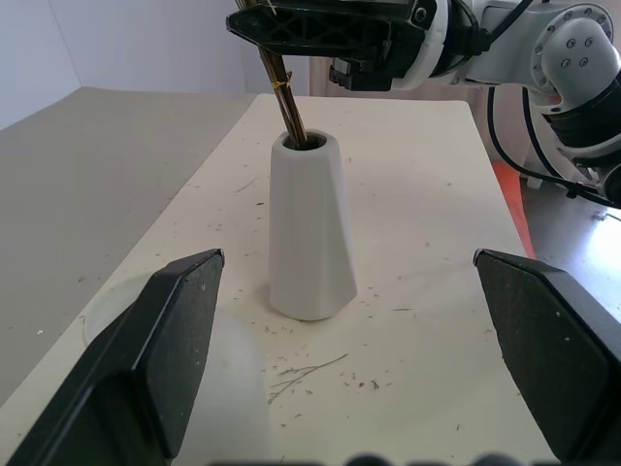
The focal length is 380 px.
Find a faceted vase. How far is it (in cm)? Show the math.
Location: (311, 234)
Edges: (269, 227), (346, 223)
Apparent size = sqrt((346 - 269)^2 + (227 - 223)^2) = 77 px
Actual size ≈ 5.4 cm
Distance from the camera = focal length * actual size / apparent size = 380 * 5.4 / 77 = 26.6 cm
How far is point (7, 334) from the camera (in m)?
0.311
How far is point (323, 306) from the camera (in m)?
0.299
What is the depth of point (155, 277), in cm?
7.7
